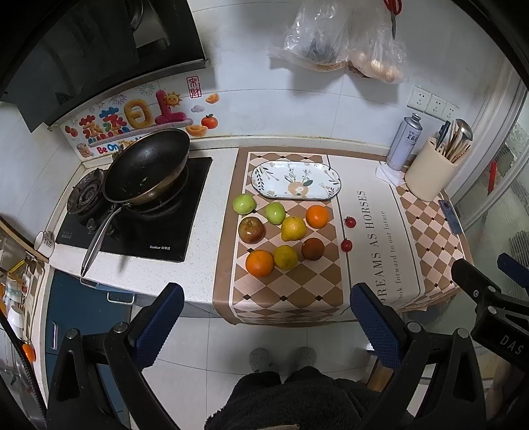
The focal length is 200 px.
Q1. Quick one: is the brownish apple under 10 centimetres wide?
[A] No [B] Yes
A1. B

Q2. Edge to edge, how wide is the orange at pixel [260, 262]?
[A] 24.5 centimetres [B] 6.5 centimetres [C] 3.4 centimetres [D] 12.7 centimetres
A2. B

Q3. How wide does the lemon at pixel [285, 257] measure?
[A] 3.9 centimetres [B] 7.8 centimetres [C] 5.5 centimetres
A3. C

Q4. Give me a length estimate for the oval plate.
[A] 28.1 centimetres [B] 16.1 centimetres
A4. A

